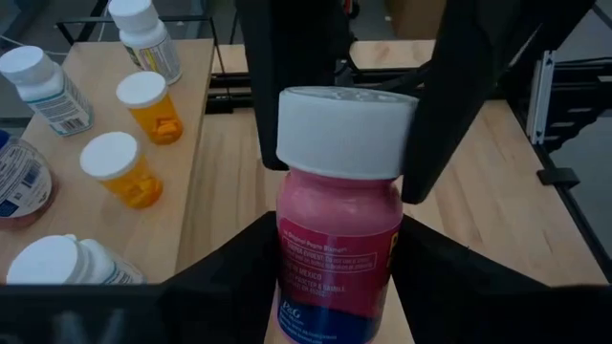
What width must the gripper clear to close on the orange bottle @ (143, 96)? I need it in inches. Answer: 1.6 in
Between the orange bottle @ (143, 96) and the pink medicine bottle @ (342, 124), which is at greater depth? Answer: the orange bottle
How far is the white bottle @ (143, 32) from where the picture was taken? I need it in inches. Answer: 13.0 in
